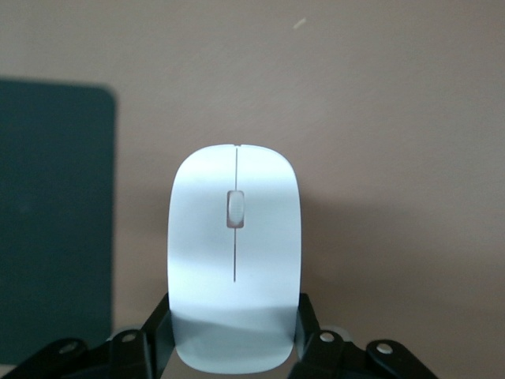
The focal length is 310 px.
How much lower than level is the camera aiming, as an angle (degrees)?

83 deg

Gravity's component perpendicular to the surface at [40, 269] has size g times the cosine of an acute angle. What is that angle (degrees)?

0 deg

